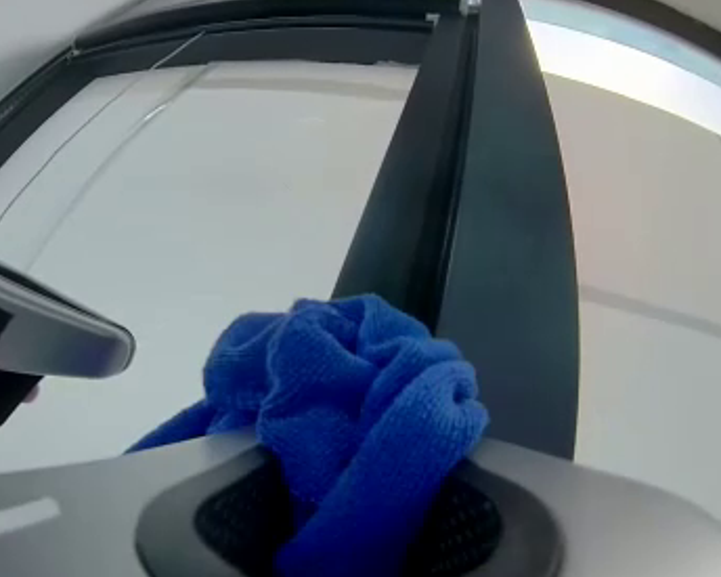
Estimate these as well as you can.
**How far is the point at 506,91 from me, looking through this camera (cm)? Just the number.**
20.3

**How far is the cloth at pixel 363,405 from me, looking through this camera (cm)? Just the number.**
8.6

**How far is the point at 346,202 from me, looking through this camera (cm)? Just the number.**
28.4

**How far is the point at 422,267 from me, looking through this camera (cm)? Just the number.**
14.4

